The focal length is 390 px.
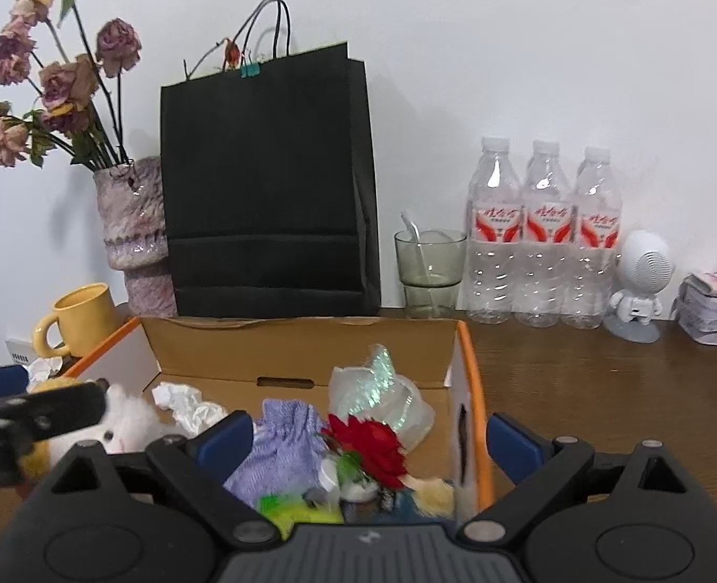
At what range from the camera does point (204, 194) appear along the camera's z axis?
42.9 centimetres

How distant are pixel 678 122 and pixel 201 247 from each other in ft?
2.096

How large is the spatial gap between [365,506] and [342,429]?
4.8cm

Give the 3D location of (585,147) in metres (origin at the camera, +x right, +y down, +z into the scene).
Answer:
(0.279, -0.186, 0.407)

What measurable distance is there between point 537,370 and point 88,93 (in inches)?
23.82

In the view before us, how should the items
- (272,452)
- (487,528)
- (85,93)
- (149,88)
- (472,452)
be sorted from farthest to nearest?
(149,88), (85,93), (272,452), (472,452), (487,528)

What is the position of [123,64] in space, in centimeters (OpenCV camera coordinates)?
(-27.6, -27.2, 34.3)

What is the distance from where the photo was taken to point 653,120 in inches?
14.30

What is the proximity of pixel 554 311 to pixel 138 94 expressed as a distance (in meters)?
0.706

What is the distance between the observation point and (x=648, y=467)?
67 mm

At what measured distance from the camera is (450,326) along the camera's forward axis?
323 mm

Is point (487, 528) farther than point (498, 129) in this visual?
No

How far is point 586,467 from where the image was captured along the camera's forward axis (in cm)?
7.2

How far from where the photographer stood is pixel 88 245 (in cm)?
65.3

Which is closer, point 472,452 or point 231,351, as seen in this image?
point 472,452

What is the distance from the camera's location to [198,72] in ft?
1.560

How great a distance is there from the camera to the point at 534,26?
36.5cm

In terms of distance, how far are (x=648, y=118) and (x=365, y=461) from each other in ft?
1.687

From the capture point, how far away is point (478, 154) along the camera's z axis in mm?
448

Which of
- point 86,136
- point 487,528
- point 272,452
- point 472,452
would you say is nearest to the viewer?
point 487,528

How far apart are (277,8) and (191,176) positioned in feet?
0.863

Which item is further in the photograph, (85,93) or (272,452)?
(85,93)

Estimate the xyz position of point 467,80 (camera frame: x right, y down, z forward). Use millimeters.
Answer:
(128, -259, 416)
